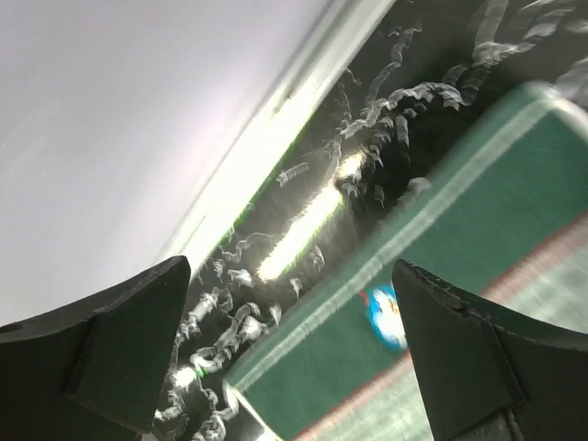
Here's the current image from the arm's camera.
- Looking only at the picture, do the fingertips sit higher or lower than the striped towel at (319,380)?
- In the picture, the fingertips appear higher than the striped towel at (319,380).
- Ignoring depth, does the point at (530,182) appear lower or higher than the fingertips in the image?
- The point at (530,182) is higher in the image.
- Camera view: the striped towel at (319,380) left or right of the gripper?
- Confirmed: right.
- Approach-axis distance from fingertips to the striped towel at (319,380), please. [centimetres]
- Looks like 1.6 centimetres.
